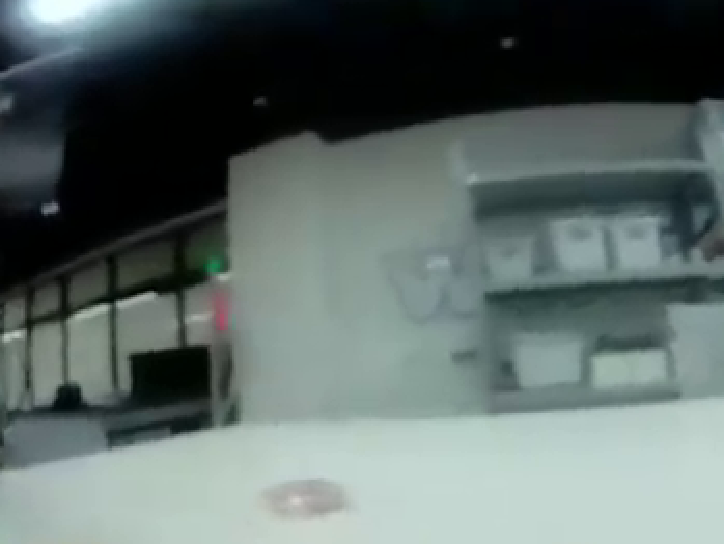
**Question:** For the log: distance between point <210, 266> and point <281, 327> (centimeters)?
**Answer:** 110 cm

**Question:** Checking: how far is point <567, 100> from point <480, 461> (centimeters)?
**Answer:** 371 cm

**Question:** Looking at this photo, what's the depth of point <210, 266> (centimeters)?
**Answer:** 410 cm

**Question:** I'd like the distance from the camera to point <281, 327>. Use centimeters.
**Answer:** 356 cm

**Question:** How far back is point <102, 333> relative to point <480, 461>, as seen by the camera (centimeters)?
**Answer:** 360 cm

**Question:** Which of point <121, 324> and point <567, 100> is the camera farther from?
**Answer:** point <121, 324>

